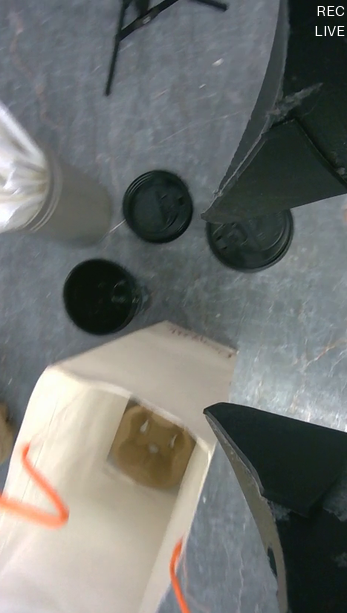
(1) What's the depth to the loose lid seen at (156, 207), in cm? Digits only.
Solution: 42.6
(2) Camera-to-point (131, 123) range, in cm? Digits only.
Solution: 45.3
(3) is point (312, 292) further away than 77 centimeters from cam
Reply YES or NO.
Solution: NO.
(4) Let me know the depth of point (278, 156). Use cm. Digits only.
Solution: 8.6
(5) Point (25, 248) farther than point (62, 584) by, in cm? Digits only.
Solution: 23.3
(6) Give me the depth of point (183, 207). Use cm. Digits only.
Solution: 42.1
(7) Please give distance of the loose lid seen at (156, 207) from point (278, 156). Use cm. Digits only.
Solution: 35.5
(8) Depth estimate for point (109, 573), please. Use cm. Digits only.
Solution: 29.1
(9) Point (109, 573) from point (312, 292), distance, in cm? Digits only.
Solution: 37.5
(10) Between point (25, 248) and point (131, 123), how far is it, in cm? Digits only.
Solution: 24.5
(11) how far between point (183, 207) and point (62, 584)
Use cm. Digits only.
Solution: 41.1
